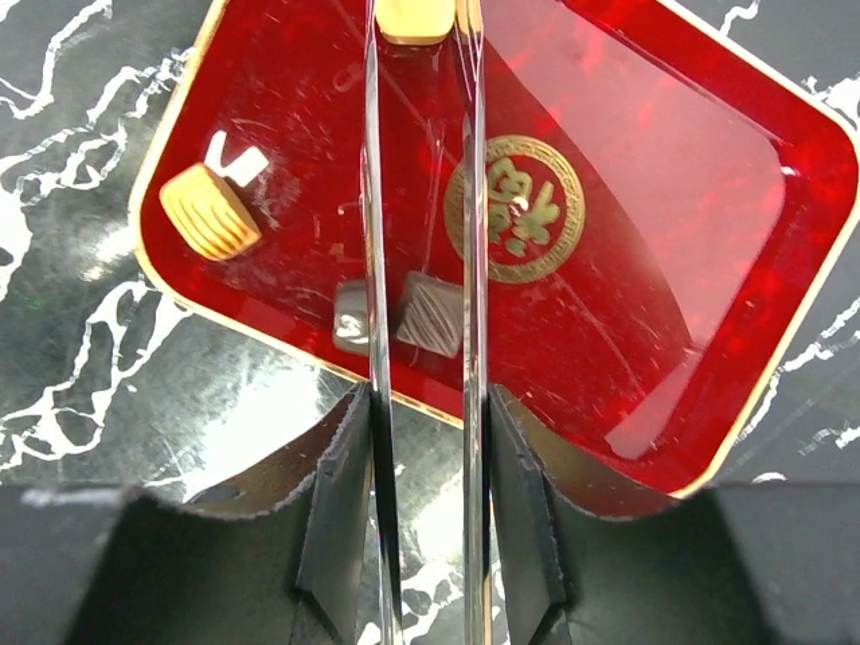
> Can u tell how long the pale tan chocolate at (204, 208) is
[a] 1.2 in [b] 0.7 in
a
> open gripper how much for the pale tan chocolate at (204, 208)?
0.8 in.
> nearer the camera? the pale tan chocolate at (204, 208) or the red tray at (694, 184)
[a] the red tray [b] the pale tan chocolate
b
